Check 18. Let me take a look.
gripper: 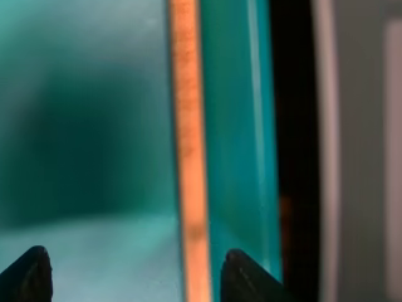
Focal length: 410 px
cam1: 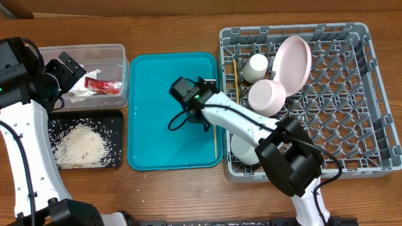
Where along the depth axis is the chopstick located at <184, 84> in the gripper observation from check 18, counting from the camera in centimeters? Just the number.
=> 11.7
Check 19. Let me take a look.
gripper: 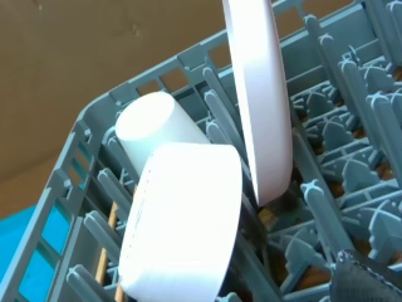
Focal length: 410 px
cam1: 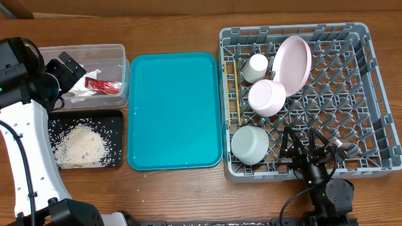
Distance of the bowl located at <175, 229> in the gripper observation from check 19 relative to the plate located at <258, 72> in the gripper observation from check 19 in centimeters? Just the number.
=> 9.6
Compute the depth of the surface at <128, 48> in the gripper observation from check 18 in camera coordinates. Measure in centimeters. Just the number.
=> 11.2
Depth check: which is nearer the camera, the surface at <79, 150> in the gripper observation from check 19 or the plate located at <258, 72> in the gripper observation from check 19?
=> plate located at <258, 72> in the gripper observation from check 19
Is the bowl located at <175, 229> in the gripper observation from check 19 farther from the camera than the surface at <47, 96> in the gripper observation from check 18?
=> Yep.
